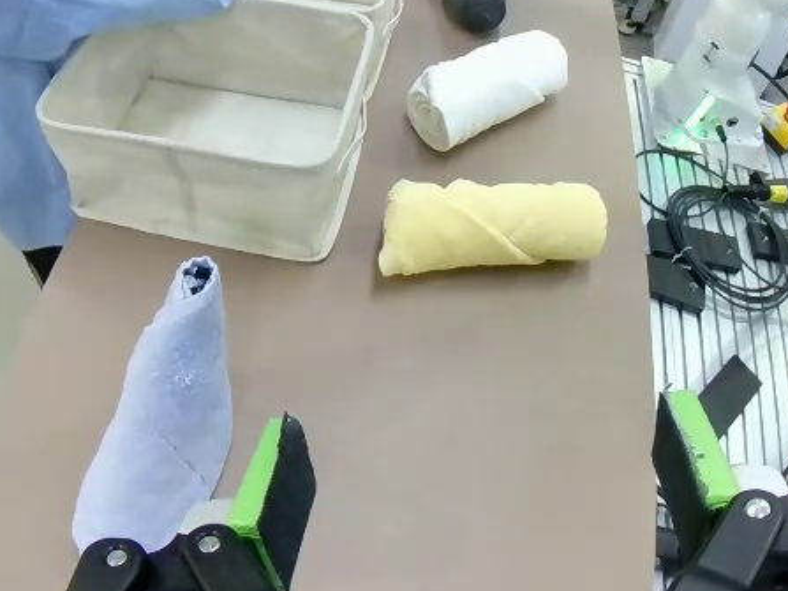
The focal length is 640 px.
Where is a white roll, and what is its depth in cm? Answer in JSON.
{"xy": [464, 96], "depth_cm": 67.4}
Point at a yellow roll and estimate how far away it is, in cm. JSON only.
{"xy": [464, 224], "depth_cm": 57.3}
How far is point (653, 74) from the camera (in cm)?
111.0
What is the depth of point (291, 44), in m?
0.66
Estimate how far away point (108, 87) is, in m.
0.62
